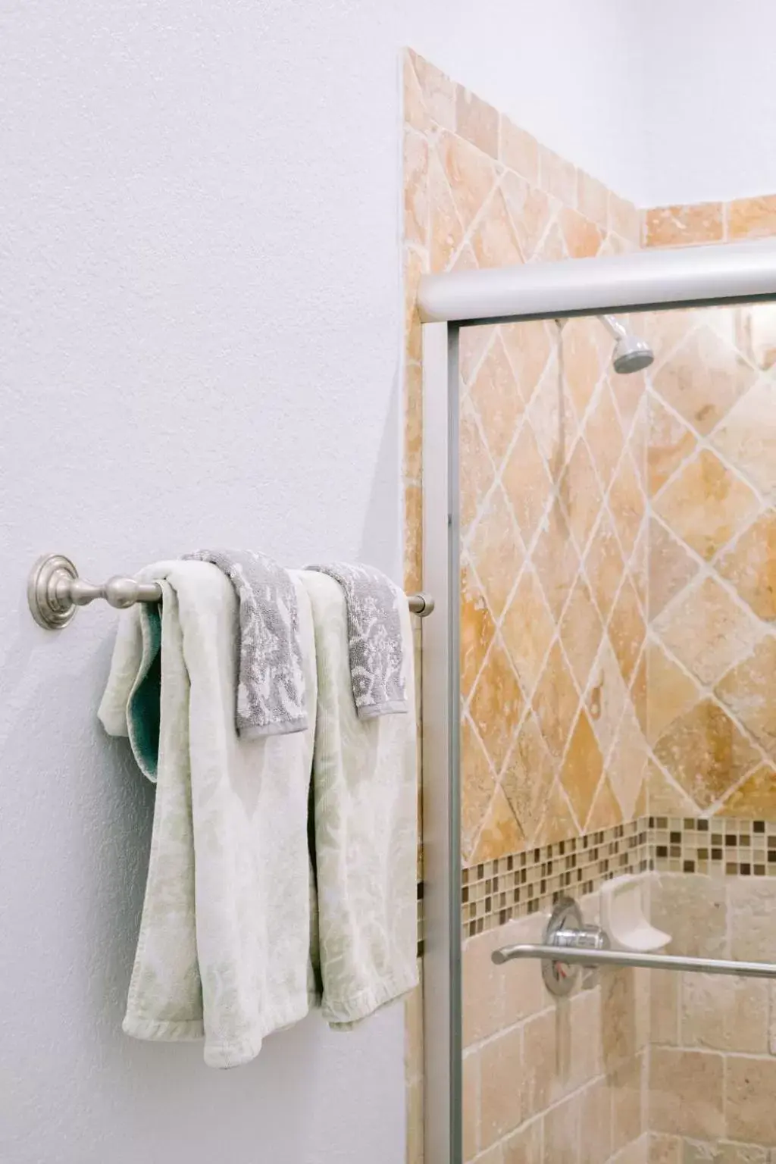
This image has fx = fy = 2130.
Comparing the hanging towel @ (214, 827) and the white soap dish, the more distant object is the white soap dish.
